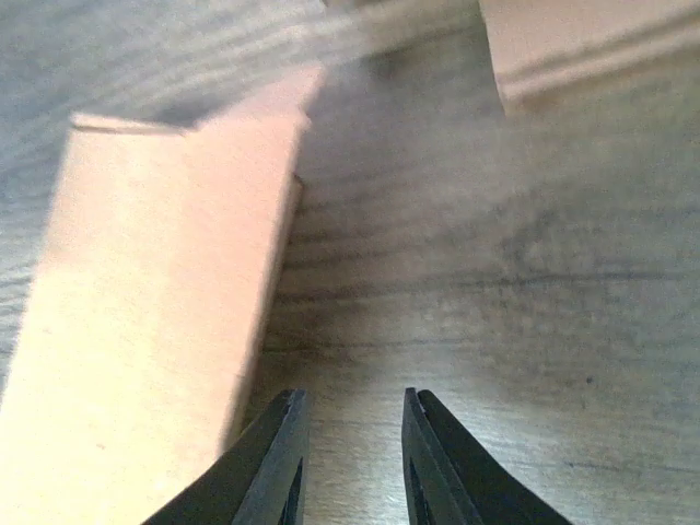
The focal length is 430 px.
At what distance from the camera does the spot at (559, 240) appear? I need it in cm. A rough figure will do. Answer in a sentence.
The distance from the camera to the spot at (559, 240) is 15 centimeters.

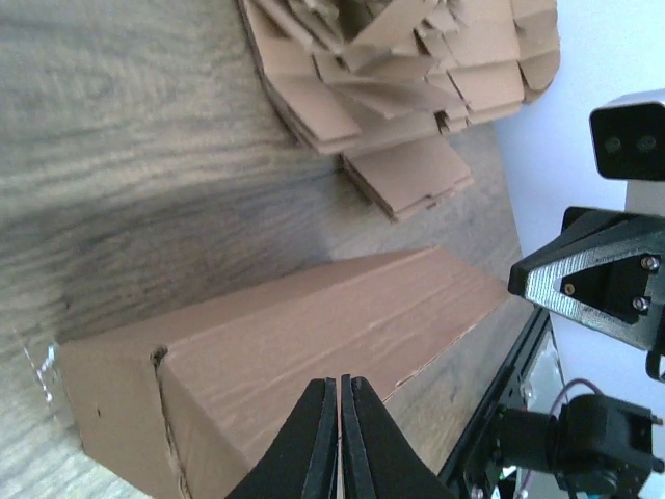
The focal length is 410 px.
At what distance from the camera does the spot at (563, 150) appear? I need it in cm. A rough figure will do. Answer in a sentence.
The distance from the camera to the spot at (563, 150) is 62 centimeters.

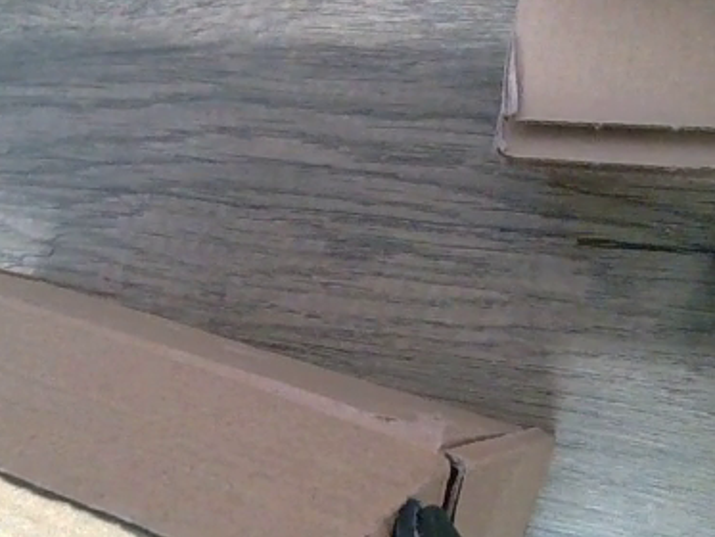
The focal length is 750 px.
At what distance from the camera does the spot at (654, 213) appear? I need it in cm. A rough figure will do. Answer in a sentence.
The distance from the camera to the spot at (654, 213) is 19 centimeters.

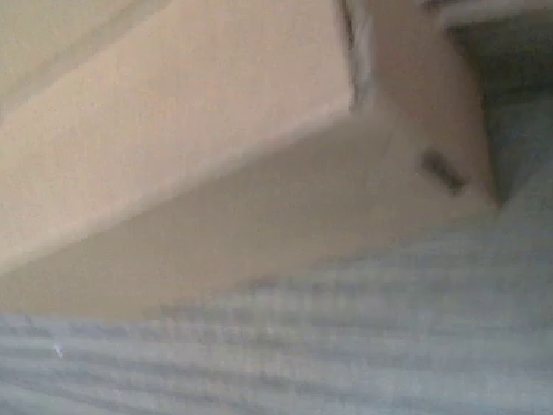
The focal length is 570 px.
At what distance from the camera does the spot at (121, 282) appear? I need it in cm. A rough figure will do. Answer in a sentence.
The distance from the camera to the spot at (121, 282) is 20 centimeters.

